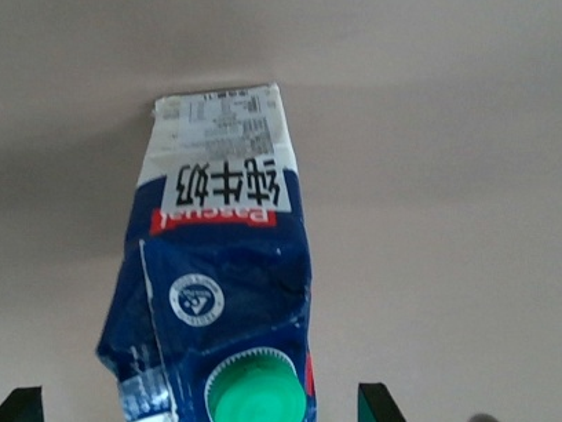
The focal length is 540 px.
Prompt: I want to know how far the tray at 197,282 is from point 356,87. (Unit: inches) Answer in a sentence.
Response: I'd need a view that shows the tray, and this one doesn't.

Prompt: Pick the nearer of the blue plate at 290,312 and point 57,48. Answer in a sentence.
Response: I don't see any blue plate in this image.

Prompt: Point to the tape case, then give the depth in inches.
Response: The camera can't see the tape case from here.

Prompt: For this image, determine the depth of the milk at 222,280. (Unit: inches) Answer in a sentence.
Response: In camera coordinates, the milk at 222,280 has a depth of 6.9 inches.

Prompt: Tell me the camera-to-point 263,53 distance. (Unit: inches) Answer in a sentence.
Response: The range from the camera to point 263,53 is 12.4 inches.

